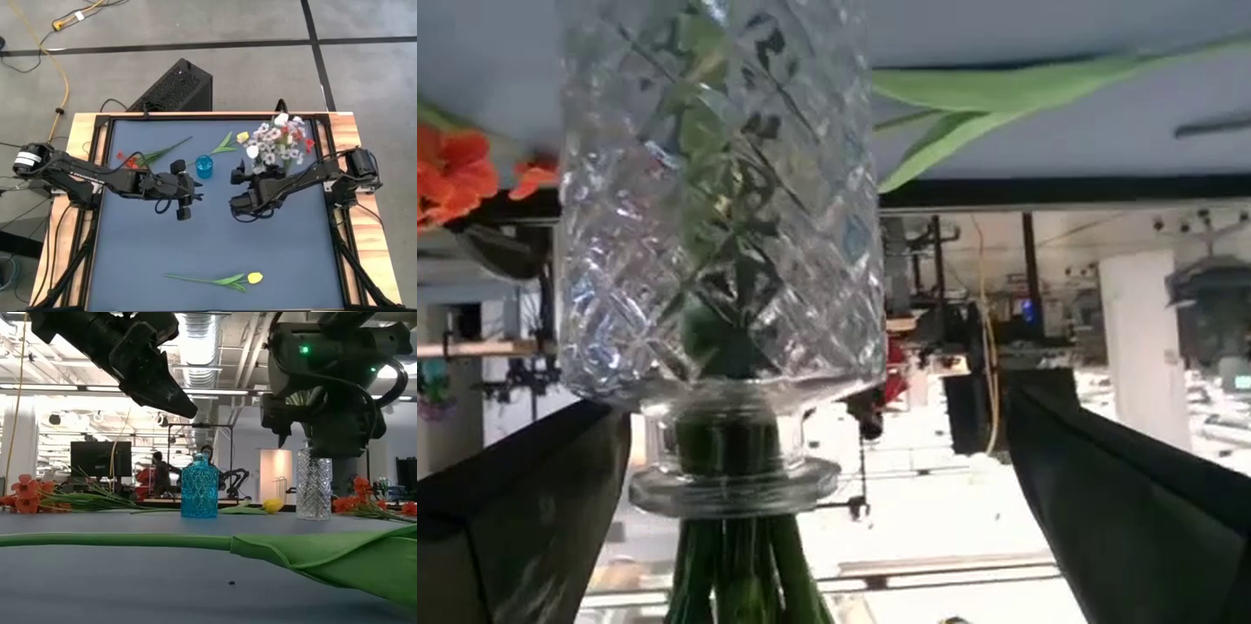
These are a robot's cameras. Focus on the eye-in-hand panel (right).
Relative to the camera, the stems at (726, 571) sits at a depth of 87 mm.
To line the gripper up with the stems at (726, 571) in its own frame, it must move 13 mm down.
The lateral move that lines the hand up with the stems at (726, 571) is 17 mm left.
